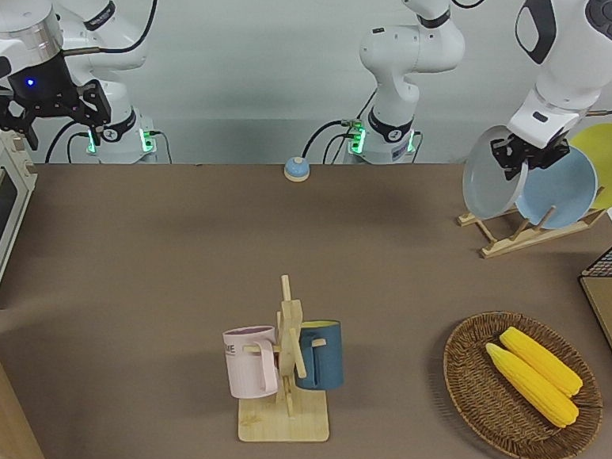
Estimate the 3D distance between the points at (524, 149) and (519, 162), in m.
0.035
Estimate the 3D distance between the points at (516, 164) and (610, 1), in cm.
30.9
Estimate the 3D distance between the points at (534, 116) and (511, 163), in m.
0.166
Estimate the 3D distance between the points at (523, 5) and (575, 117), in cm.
18.3
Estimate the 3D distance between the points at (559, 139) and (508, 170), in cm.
12.9
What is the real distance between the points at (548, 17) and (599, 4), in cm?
6.9
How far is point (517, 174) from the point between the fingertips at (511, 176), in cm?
1.2
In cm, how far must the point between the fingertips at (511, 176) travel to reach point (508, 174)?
2.4
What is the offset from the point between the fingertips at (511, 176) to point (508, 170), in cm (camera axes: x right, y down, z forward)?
-1.9, -0.6, -2.5
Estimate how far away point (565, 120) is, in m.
0.721
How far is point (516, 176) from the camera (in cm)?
92.5
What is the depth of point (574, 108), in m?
0.712
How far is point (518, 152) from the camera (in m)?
0.854
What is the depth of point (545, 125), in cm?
72.7
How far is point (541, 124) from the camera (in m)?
0.729
